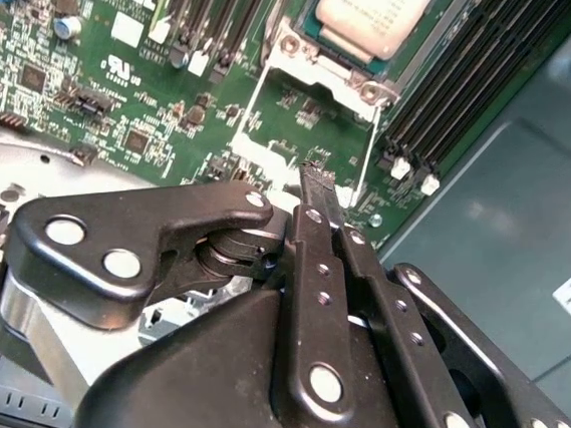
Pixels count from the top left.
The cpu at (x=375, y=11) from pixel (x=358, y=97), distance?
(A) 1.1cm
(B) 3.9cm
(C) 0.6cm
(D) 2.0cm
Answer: B
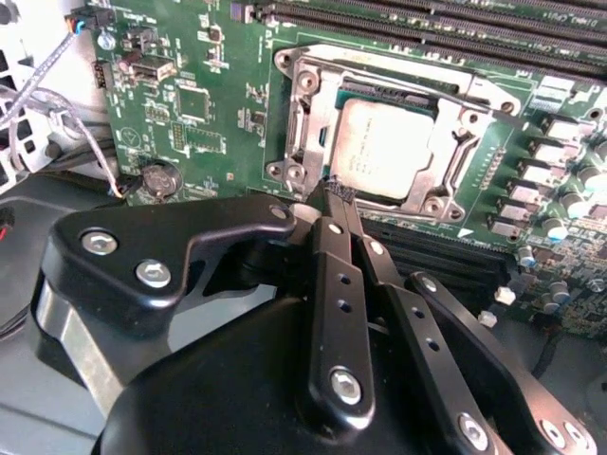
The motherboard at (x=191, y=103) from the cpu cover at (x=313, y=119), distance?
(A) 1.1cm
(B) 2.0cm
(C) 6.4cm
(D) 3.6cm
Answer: C
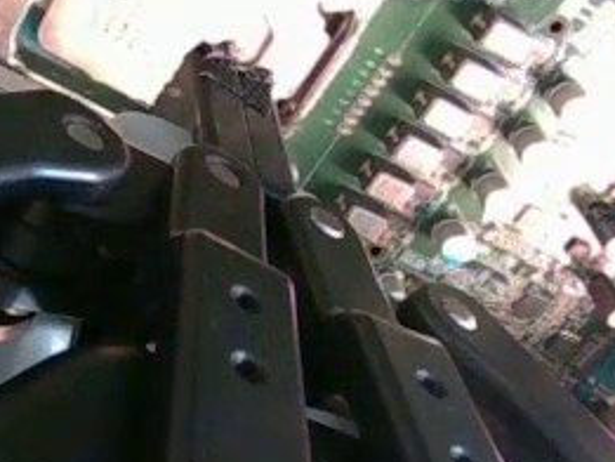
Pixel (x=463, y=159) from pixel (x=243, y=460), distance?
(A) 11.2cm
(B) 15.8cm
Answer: B
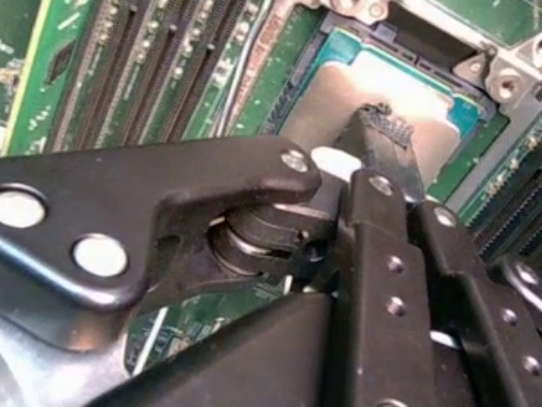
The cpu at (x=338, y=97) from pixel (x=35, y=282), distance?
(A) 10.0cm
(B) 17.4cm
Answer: A
